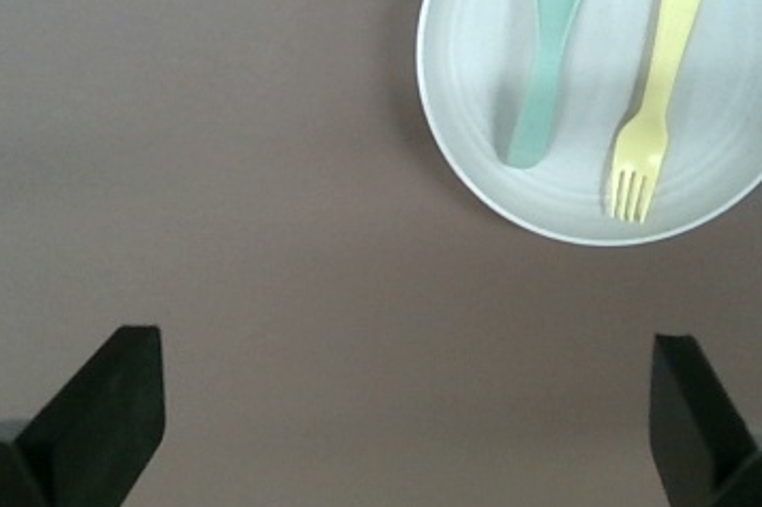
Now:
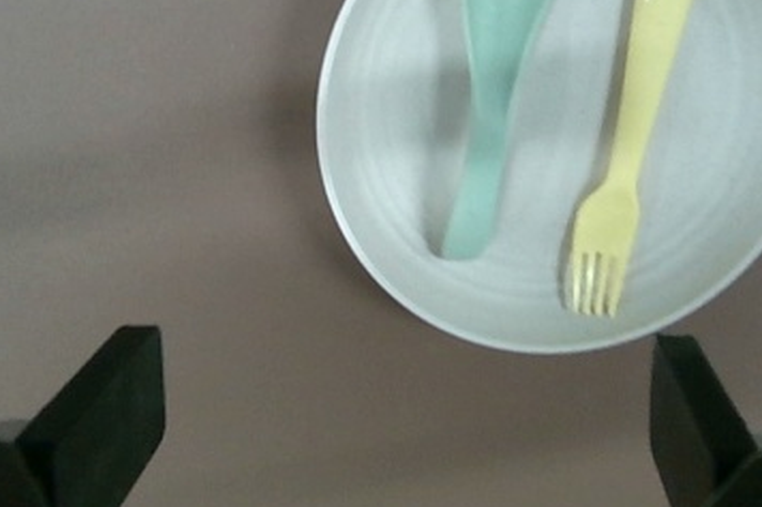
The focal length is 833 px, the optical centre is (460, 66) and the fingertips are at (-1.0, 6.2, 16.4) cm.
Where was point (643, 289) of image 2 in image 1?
[668, 205]
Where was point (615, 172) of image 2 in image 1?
[648, 104]
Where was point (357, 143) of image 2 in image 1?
[446, 67]
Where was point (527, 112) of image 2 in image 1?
[578, 50]
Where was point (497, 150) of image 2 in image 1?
[554, 80]
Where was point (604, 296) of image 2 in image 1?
[636, 208]
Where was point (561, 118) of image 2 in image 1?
[606, 58]
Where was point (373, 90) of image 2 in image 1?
[460, 27]
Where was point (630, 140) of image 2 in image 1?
[661, 78]
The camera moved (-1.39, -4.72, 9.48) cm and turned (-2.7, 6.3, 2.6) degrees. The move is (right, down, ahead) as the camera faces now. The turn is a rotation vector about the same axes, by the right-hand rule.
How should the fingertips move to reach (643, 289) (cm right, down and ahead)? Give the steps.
Match in image 1: (668, 205)
Lens distortion: small
Without the rotation = (668, 205) rotated by (2.7, -6.3, -2.6) degrees = (577, 155)
Parallax in y = 155 - 289 = -134 px
Pixels from centre = 155 - 66 = 89 px
Depth = (focal length * move down - pixels from centre * move ahead) / parallax = (833 * (-4.72) - 89 * 9.48) / (-134) = (-3931.76 - 843.72) / (-134) = -4775.48 / (-134) = 35.6 cm
Right of the camera = (x - centre x) * depth / focal length = (643 - 460) * 35.6 / 833 = 7.8 cm
Down from the camera = (y - centre y) * depth / focal length = (289 - 66) * 35.6 / 833 = 9.5 cm
Offset = (right, down, depth) - fingertips = (7.8, 9.5, 35.6) - (-1.0, 6.2, 16.4) = (8.8, 3.3, 19.2) cm
Would the fingertips close on that exact spot? no
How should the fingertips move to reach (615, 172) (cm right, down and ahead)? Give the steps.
Match in image 1: (648, 104)
Lens distortion: small
Without the rotation = (648, 104) rotated by (2.7, -6.3, -2.6) degrees = (554, 58)
Parallax in y = 58 - 172 = -114 px
Pixels from centre = 58 - 66 = -8 px
Depth = (focal length * move down - pixels from centre * move ahead) / parallax = (833 * (-4.72) - (-8) * 9.48) / (-114) = (-3931.76 - (-75.84)) / (-114) = -3855.92 / (-114) = 33.8 cm
Right of the camera = (x - centre x) * depth / focal length = (615 - 460) * 33.8 / 833 = 6.3 cm
Down from the camera = (y - centre y) * depth / focal length = (172 - 66) * 33.8 / 833 = 4.3 cm
Offset = (right, down, depth) - fingertips = (6.3, 4.3, 33.8) - (-1.0, 6.2, 16.4) = (7.3, -1.9, 17.4) cm
Would the fingertips close on that exact spot? no
